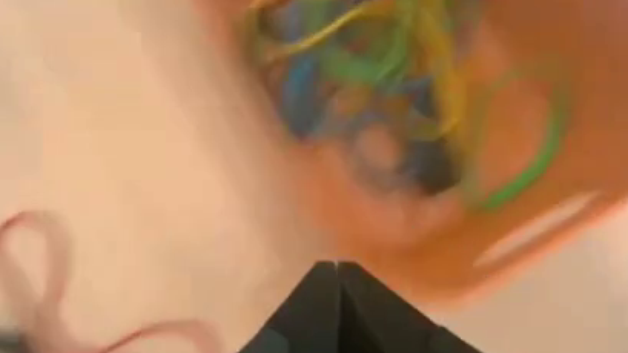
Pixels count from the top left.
Prompt: depth from camera for the bin at 627,118
Measure in mm.
Response: 207 mm

Prompt: depth from camera for point 91,92
Measure in mm.
Response: 249 mm

Prompt: depth from camera for point 212,88
Measure in mm.
Response: 254 mm

Prompt: depth from camera for point 429,46
Measure in mm.
Response: 235 mm

